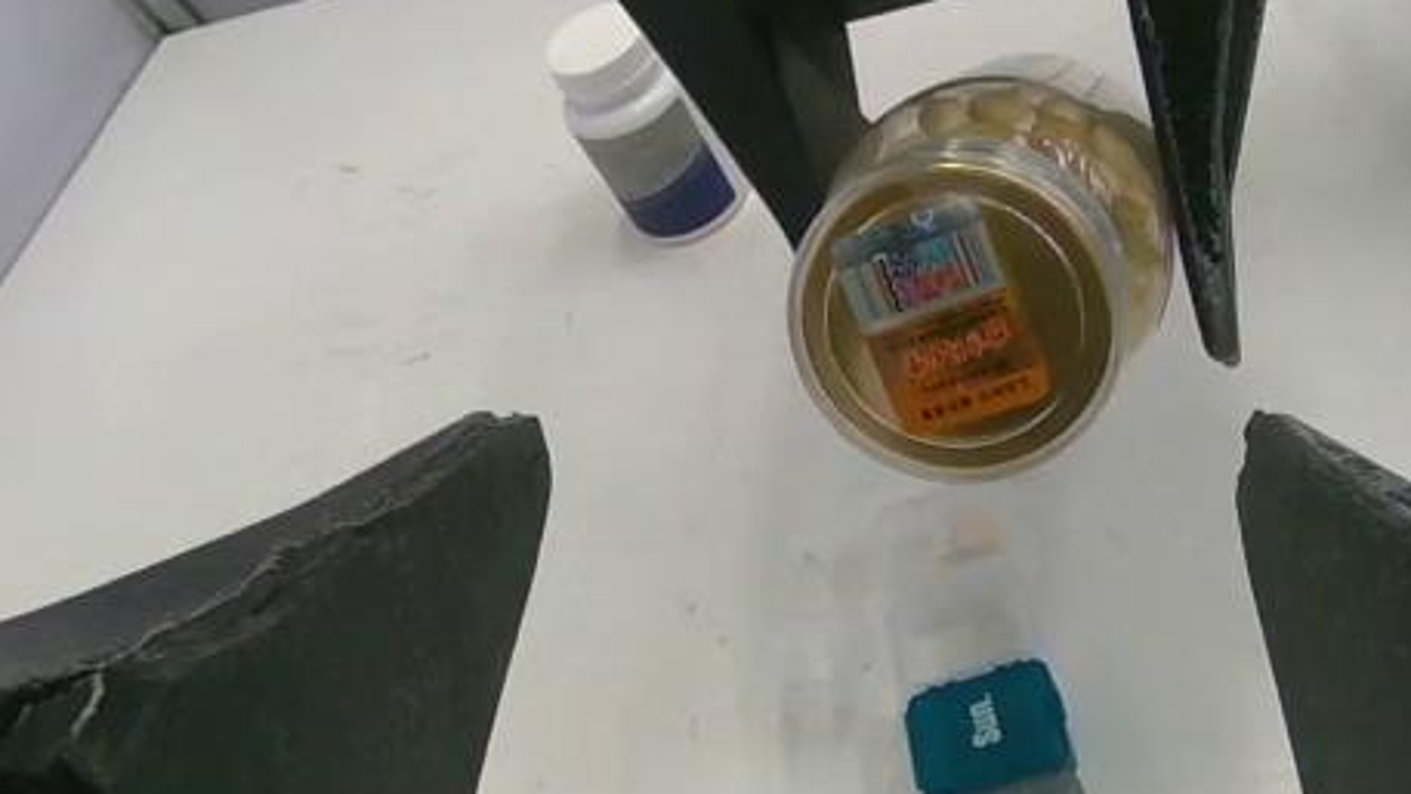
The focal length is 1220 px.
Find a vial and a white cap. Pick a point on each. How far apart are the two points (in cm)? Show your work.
Vial: pixel (631, 118), depth ≈ 43.1 cm
White cap: pixel (597, 54), depth ≈ 42.3 cm
Offset across the image ≈ 2.4 cm
Depth offset = 43.1 − 42.3 = 0.8 cm
Straight-line distance = √(offset across the image² + depth offset²) = √(2.4² + 0.8²) = 2.5 cm
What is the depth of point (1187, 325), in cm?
38.4
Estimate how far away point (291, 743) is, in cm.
9.2
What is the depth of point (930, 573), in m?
0.358
